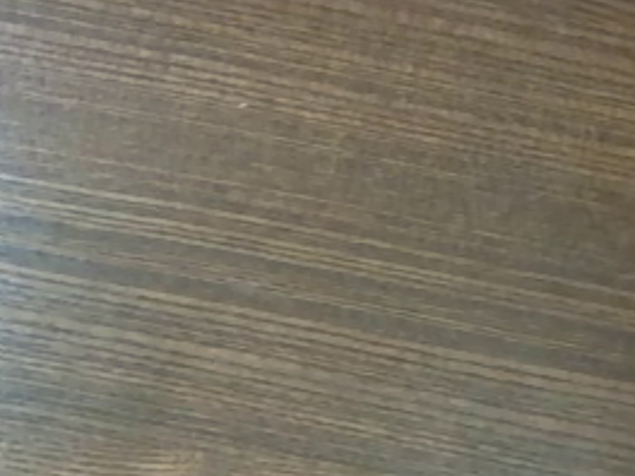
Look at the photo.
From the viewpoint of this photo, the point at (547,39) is 244 millimeters away.
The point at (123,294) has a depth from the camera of 229 millimeters.
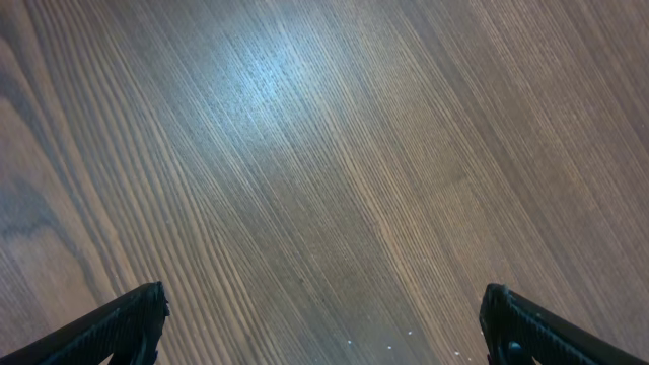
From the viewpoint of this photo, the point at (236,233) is 283 millimeters away.
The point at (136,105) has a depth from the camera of 279 millimeters.
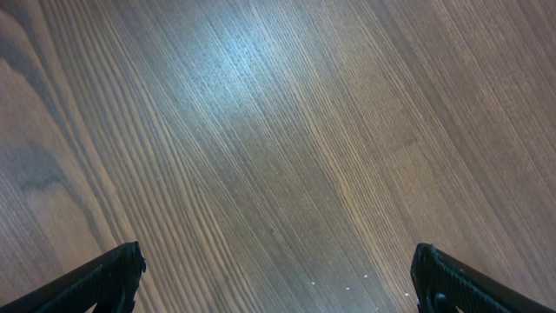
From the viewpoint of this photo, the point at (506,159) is 304 millimeters away.
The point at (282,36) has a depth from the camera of 289 millimeters.
